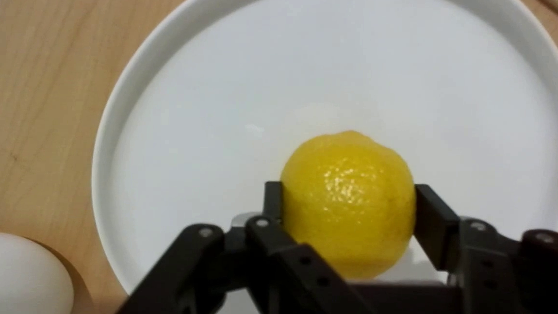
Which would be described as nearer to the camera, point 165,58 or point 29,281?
point 165,58

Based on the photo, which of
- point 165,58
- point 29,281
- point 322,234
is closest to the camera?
point 322,234

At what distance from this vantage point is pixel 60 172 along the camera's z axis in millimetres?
198

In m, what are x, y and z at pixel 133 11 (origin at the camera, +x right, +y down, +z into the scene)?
(-0.067, -0.067, 0.167)

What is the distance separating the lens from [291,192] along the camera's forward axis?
151 mm

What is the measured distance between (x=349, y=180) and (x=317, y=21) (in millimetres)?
76

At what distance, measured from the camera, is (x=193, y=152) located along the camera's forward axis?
18.8 cm

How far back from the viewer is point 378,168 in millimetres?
147

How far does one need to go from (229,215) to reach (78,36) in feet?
0.385

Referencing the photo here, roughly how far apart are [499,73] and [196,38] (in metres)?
0.149

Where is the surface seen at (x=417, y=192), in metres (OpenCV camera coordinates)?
(0.061, 0.016, 0.155)

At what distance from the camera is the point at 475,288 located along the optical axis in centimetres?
8.5

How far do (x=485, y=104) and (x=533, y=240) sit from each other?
92 millimetres

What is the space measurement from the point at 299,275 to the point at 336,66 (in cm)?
11.7

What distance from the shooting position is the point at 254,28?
16.5 cm

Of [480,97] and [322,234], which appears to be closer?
[322,234]

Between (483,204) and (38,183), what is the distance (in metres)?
0.252

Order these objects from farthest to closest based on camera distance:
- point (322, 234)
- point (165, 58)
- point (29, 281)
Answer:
1. point (29, 281)
2. point (165, 58)
3. point (322, 234)

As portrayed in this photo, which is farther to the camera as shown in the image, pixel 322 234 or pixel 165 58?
pixel 165 58

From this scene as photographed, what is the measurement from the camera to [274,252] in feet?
0.326

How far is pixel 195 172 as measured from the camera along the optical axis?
0.193 meters

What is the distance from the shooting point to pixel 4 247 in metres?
0.196

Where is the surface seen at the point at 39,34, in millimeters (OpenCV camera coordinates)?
(-113, -58, 171)
